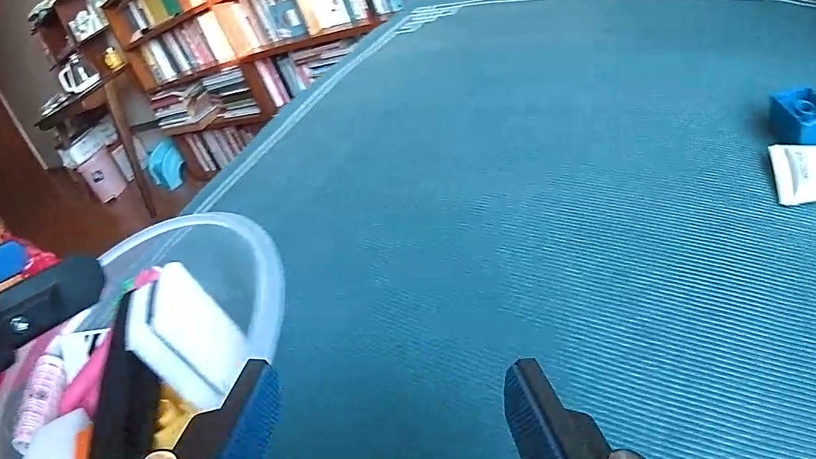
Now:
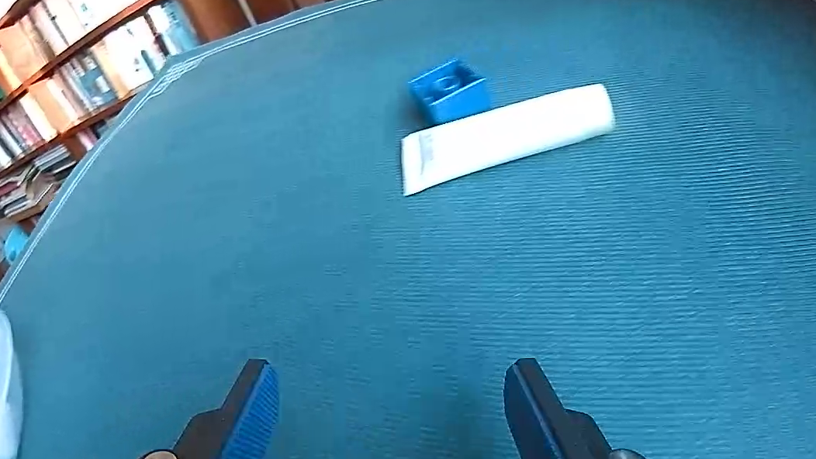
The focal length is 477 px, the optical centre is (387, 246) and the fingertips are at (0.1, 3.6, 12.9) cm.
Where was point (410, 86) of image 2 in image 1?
[772, 99]
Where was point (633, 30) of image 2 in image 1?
out of view
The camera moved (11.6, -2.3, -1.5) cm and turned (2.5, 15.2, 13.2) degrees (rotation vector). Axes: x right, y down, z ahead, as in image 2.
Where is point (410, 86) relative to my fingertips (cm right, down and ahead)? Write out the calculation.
In image 1: (772, 99)
Lens distortion: too large to triangulate
Depth ≈ 24.2 cm
Right of the camera ≈ 1.2 cm
Down from the camera ≈ -8.5 cm
From the fingertips = (right, down, depth) - fingertips = (1.2, -8.5, 24.2) - (0.1, 3.6, 12.9) = (1.1, -12.1, 11.3) cm
Would the fingertips close on that exact spot? no
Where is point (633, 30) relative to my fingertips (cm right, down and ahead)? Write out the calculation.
In image 1: out of view, so can't triangulate
Depth ≈ 25.6 cm
Right of the camera ≈ 15.9 cm
Down from the camera ≈ -14.0 cm
From the fingertips = (right, down, depth) - fingertips = (15.9, -14.0, 25.6) - (0.1, 3.6, 12.9) = (15.8, -17.6, 12.7) cm
Would the fingertips close on that exact spot? no
